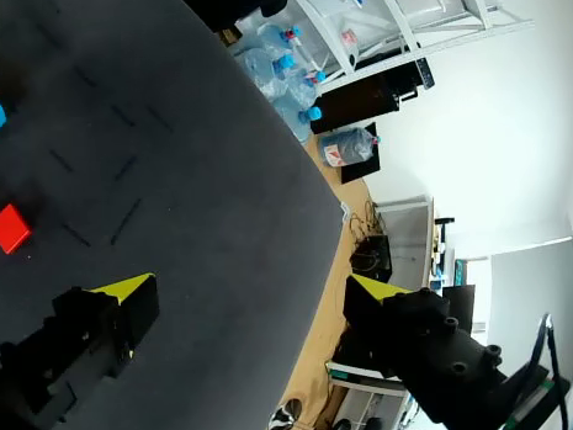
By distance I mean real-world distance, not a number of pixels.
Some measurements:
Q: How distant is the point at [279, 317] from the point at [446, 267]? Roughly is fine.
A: 263 centimetres
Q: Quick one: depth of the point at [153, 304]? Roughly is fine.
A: 9 centimetres
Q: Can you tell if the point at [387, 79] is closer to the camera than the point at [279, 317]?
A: no
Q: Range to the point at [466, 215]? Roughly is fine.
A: 216 centimetres
